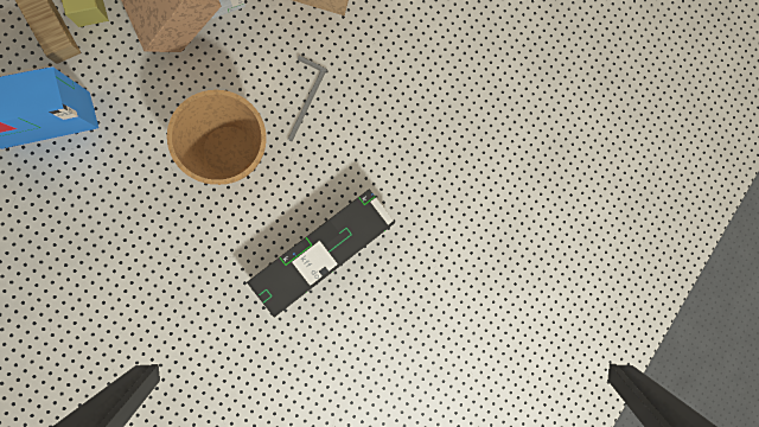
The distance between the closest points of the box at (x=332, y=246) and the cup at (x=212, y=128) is 7.4 centimetres.
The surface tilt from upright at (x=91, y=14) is 1 deg.
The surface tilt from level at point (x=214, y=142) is 1 deg.
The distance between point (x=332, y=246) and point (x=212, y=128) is 16.2 centimetres.
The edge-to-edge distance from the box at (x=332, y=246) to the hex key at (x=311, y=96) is 8.4 centimetres.
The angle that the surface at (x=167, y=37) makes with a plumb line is 0 deg.
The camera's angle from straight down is 9 deg.
